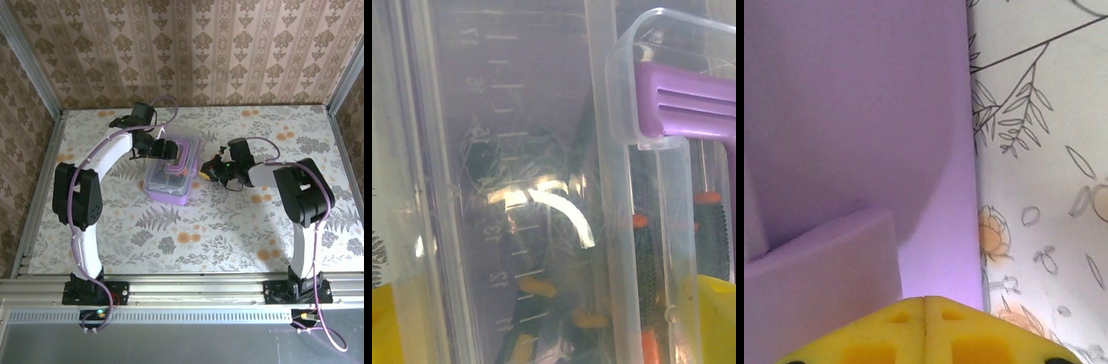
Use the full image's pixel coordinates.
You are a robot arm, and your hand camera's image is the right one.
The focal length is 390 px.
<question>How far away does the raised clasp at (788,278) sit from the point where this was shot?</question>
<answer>7.6 centimeters</answer>
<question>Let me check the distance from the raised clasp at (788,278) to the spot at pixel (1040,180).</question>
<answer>6.4 centimeters</answer>
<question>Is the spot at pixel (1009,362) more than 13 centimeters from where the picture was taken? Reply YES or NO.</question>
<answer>NO</answer>
